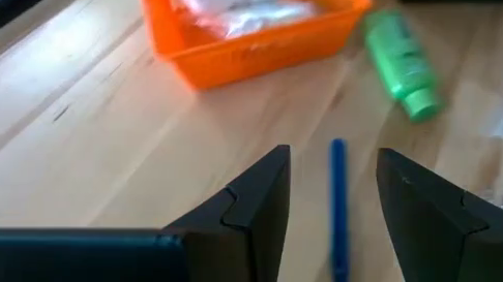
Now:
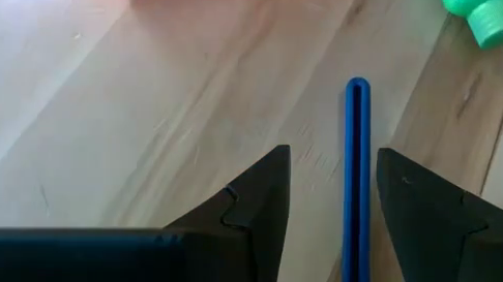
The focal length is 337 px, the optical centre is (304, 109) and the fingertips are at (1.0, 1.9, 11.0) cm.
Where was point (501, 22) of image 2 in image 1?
[420, 104]
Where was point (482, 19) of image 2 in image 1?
[410, 103]
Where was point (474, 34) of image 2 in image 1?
[407, 112]
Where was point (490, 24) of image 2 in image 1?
[414, 105]
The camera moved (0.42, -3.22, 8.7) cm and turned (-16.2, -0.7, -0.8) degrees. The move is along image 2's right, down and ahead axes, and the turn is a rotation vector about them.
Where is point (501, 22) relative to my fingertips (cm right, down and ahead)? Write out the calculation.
Same point in image 1: (420, 104)
Lens distortion: small
With the camera's turn undone = (420, 104) rotated by (16.2, 0.7, 0.8) degrees = (431, 7)
Shift in x = 431 - 501 = -70 px
Pixels from centre = 431 - 304 = 127 px
Depth = (focal length * move right - pixels from centre * move ahead) / shift = (337 * 0.42 - 127 * 8.7) / (-70) = (141.54 - 1104.9) / (-70) = -963.36 / (-70) = 13.8 cm
Right of the camera = (x - centre x) * depth / focal length = (501 - 304) * 13.8 / 337 = 8.1 cm
Down from the camera = (y - centre y) * depth / focal length = (22 - 109) * 13.8 / 337 = -3.6 cm
From the fingertips = (right, down, depth) - fingertips = (8.1, -3.6, 13.8) - (1.0, 1.9, 11.0) = (7.1, -5.5, 2.8) cm
Between the fingers? no
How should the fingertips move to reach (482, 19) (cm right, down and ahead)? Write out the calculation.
Same point in image 1: (410, 103)
Lens distortion: small
With the camera's turn undone = (410, 103) rotated by (16.2, 0.7, 0.8) degrees = (420, 6)
Shift in x = 420 - 482 = -62 px
Pixels from centre = 420 - 304 = 116 px
Depth = (focal length * move right - pixels from centre * move ahead) / shift = (337 * 0.42 - 116 * 8.7) / (-62) = (141.54 - 1009.2) / (-62) = -867.66 / (-62) = 14.0 cm
Right of the camera = (x - centre x) * depth / focal length = (482 - 304) * 14.0 / 337 = 7.4 cm
Down from the camera = (y - centre y) * depth / focal length = (19 - 109) * 14.0 / 337 = -3.7 cm
From the fingertips = (right, down, depth) - fingertips = (7.4, -3.7, 14.0) - (1.0, 1.9, 11.0) = (6.4, -5.6, 3.0) cm
Between the fingers? no
